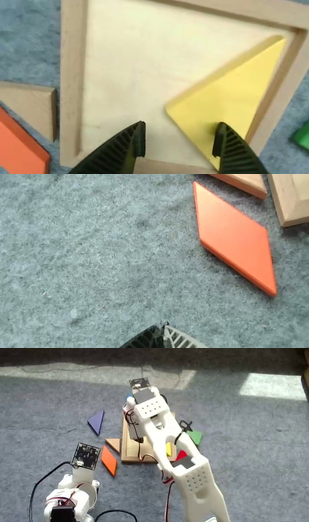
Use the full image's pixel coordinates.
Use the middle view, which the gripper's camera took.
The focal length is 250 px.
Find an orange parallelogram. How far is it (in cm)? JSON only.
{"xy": [235, 237], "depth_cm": 13.0}
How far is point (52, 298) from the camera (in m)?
0.155
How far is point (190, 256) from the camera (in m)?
0.143
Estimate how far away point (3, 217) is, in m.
0.168
